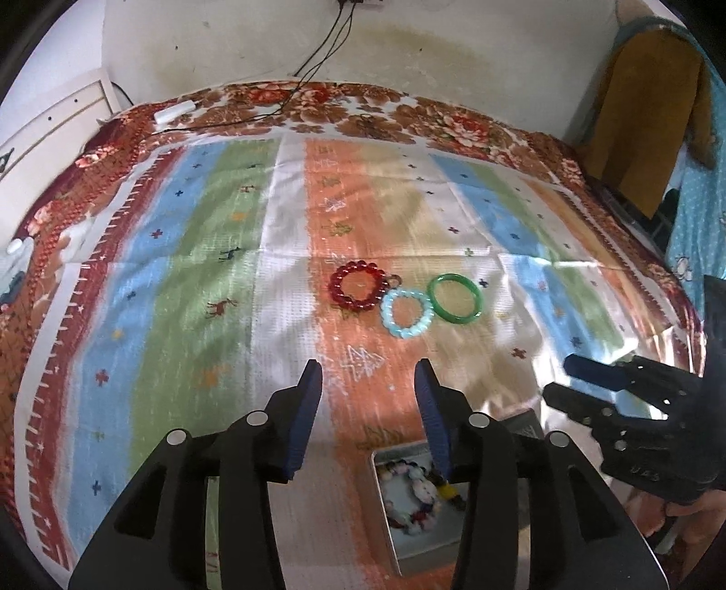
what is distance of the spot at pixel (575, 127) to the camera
roughly 90.9 cm
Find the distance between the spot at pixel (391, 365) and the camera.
roughly 26.8 cm
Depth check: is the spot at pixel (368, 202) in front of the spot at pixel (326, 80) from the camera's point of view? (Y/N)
Y
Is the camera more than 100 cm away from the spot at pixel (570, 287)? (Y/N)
N
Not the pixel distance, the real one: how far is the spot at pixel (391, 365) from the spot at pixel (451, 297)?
roughly 13.1 cm
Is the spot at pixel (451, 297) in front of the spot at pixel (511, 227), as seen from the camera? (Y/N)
Y
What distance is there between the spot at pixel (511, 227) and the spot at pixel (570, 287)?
roughly 16.9 cm
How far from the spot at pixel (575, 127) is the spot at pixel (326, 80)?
roughly 120.6 cm
